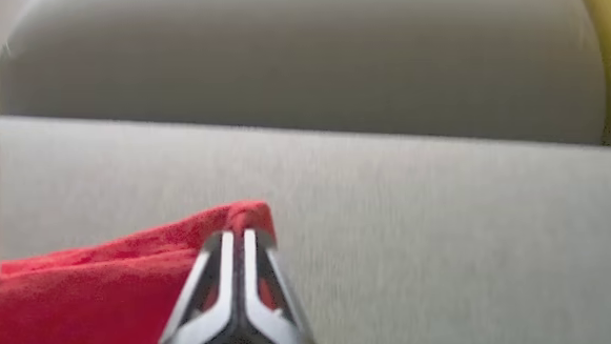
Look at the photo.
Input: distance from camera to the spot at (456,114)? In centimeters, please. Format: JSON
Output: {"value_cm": 45.9}
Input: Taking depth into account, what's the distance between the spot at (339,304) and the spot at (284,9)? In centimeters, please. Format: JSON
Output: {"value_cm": 31.1}
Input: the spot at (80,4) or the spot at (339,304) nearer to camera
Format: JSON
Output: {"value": "spot at (339,304)"}
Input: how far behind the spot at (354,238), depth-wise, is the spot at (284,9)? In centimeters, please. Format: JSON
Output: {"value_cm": 20.5}
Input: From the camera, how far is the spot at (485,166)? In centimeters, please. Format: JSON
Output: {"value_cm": 31.2}
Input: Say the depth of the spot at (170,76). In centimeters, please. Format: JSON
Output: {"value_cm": 47.1}
